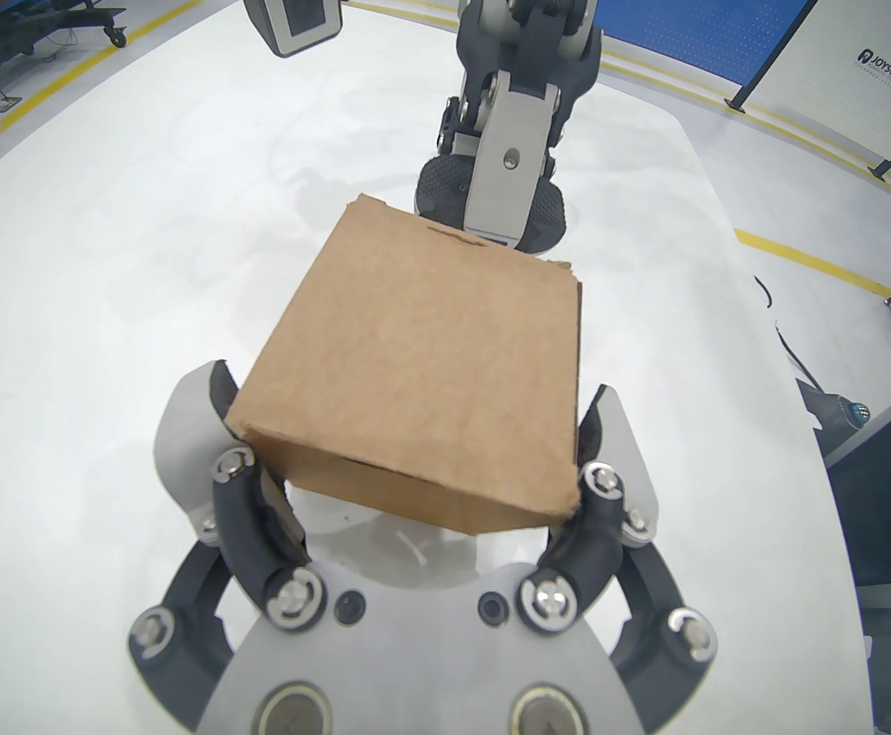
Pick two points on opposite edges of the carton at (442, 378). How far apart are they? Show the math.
Real size: about 8.3 cm
Opposite edges: (278, 322), (576, 424)
Apparent size = sqrt((576 - 278)^2 + (424 - 322)^2) = 315 px
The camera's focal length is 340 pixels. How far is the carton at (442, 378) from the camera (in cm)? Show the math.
Depth = focal length * real size / apparent size = 340 * 8.3 / 315 = 9.0 cm
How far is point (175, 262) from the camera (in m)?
0.179
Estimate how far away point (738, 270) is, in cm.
27.9
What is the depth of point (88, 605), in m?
0.104
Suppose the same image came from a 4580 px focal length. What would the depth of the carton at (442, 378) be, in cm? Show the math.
Depth = focal length * real size / apparent size = 4580 * 8.3 / 315 = 120.7 cm
